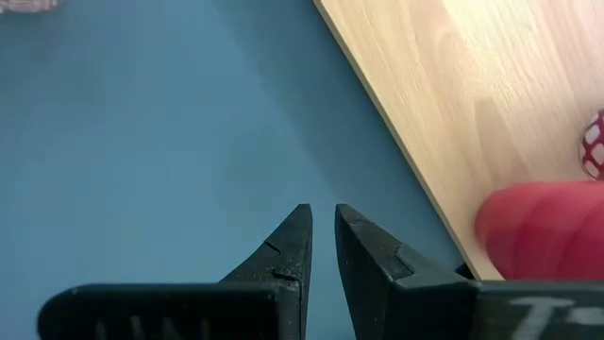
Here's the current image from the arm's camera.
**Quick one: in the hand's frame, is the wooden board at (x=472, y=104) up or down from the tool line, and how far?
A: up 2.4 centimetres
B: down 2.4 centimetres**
A

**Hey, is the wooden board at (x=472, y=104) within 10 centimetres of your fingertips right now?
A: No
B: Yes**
A

